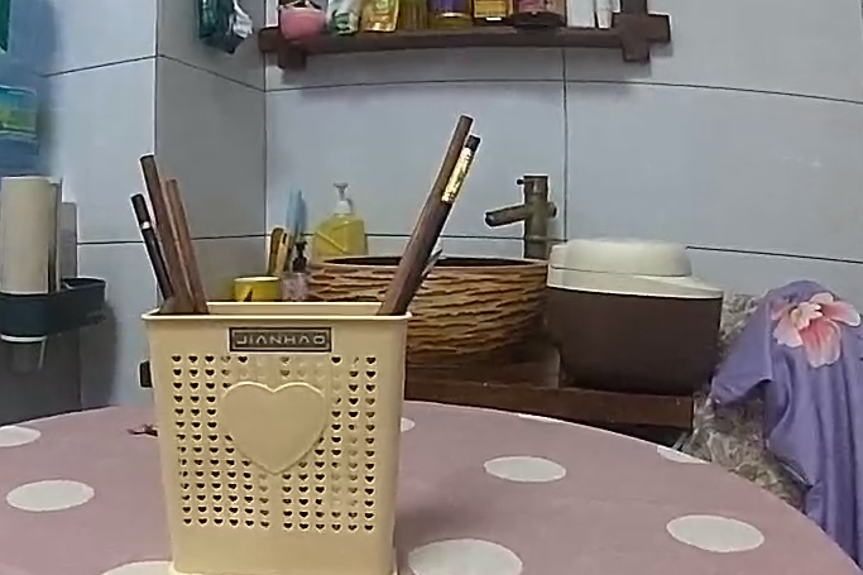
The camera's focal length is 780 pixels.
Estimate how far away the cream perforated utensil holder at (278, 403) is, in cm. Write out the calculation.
Real size ≈ 13.0 cm
Edges: (161, 446), (398, 446)
Size in pixels = 398 − 161 = 237 px
Distance = focal length × real size / size in pixels = 780 × 13.0 / 237 = 42.8 cm
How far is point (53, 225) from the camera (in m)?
1.029
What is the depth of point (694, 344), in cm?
88.5
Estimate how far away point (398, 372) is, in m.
0.402
